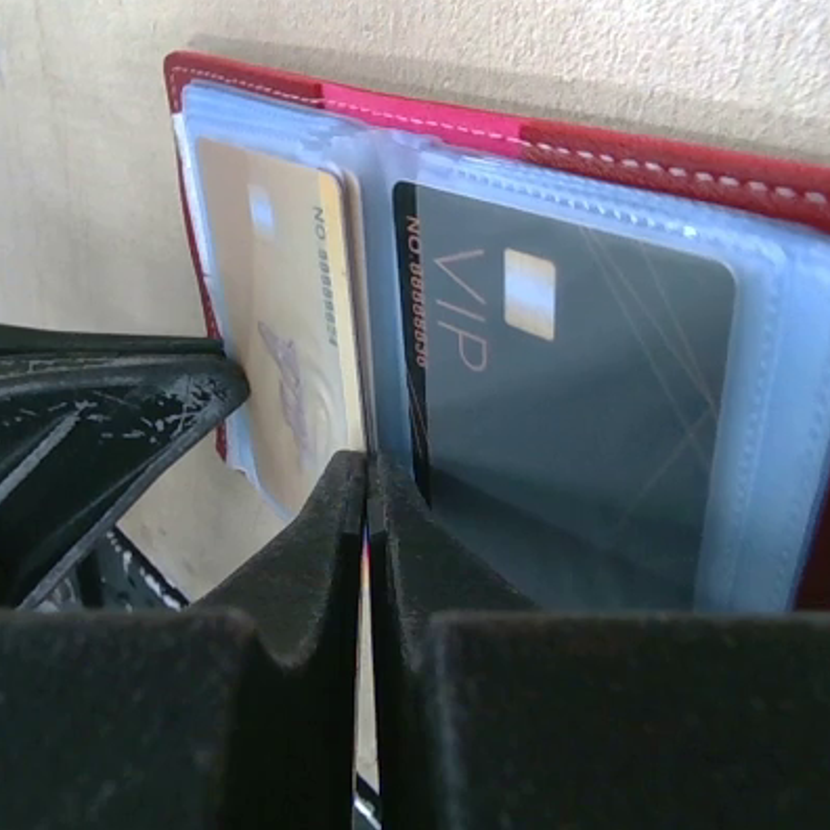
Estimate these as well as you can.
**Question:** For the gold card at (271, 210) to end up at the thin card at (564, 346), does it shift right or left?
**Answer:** Right

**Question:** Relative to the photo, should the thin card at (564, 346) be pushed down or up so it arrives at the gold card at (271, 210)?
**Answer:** Up

